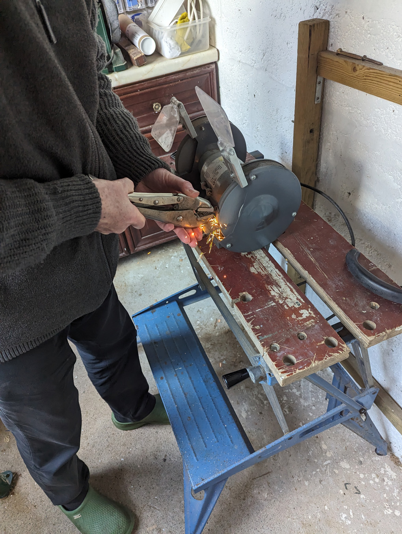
I'm wondering how far the bench grinder at pixel (235, 181) is from the black power cable at pixel (336, 207). Answer in metres. No need to be exact. Number only.

0.3

Has the black power cable got more than 0.6m of space between it and the camera? Answer yes or no.

yes

What is the distance between the camera and the locking pliers (metres)? No need to be exact. Number only.

1.0

Need depth of the bench grinder from the camera. Answer in metres. No need to be exact. Number only.

1.0

Depth of the ribbed sweater cuff at pixel (76, 207) from the viewer (metres)? No need to be exact. Number only.

0.8

Can you tell if the plastic storage box at pixel (179, 37) is closer to the camera than pixel (90, 63)? Answer yes or no.

no

camera to pixel (175, 354) distance pls
Answer in metres. No need to be exact. Number only.

1.4

Need depth of pixel (315, 152) from the camera. Answer in metres. No need to be exact. Number only.

1.3

